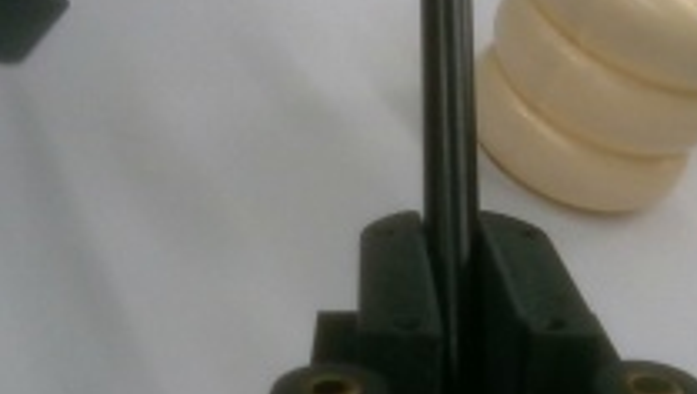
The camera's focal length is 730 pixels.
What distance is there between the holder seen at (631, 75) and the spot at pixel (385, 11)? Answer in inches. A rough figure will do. 6 inches
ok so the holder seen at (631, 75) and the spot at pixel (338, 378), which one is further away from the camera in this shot the holder seen at (631, 75)
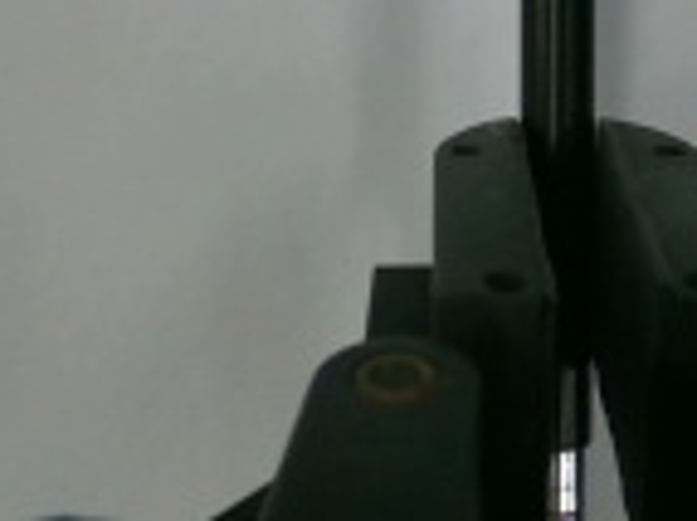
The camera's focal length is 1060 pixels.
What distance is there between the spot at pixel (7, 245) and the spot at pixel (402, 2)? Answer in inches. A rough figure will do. 2 inches
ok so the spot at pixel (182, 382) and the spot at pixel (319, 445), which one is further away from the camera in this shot the spot at pixel (182, 382)
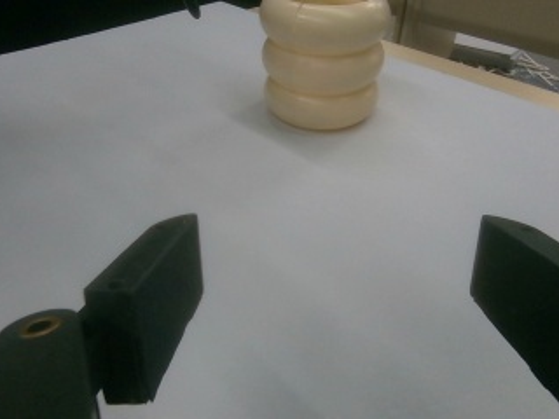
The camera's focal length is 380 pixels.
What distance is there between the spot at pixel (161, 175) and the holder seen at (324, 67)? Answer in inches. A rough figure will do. 6 inches
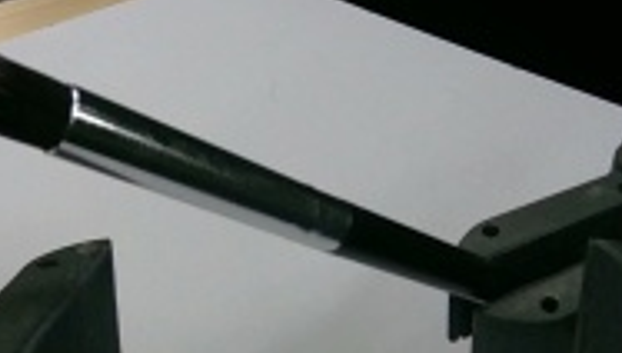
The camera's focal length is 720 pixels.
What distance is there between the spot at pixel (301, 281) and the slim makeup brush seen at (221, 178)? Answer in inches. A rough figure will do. 9 inches
